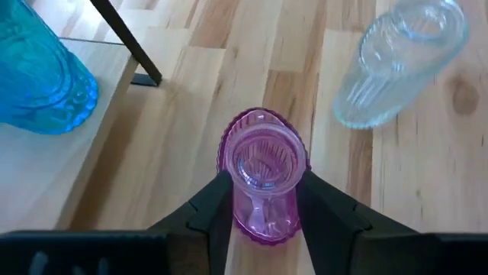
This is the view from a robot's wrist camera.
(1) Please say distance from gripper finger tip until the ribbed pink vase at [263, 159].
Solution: 1.1 cm.
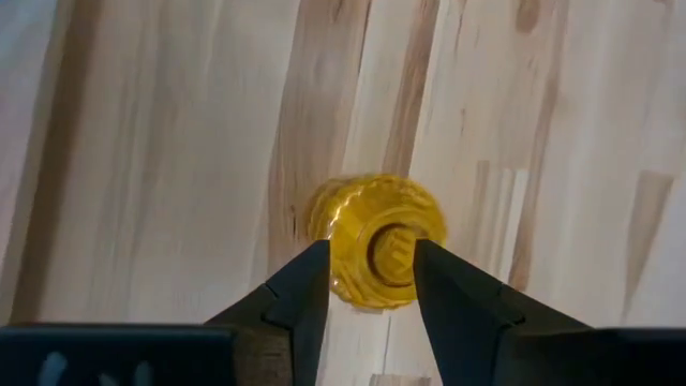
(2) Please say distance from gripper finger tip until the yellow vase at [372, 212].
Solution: 2.6 cm.
